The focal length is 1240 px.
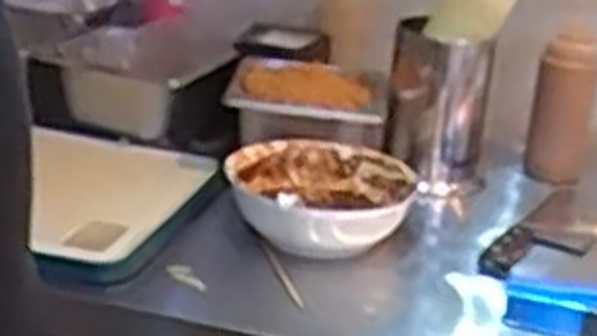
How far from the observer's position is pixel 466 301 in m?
1.09

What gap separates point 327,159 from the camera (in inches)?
47.90

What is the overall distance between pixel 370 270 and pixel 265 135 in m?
0.22

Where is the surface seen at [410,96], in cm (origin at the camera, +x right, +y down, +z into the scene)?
(11.7, -7.5, 129.9)

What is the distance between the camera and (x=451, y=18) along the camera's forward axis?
1.25 m

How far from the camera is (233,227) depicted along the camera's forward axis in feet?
3.68

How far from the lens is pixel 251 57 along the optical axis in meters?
1.34

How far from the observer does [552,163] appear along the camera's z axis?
1.36 m

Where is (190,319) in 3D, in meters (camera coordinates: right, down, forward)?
(-0.090, 0.126, 1.033)

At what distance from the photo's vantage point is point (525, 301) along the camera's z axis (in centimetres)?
104.1

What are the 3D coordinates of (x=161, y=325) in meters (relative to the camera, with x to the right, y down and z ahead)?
(-0.115, 0.132, 1.038)

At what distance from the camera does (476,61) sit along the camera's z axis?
51.50 inches

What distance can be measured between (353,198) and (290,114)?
101mm

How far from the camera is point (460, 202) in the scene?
132.3 cm
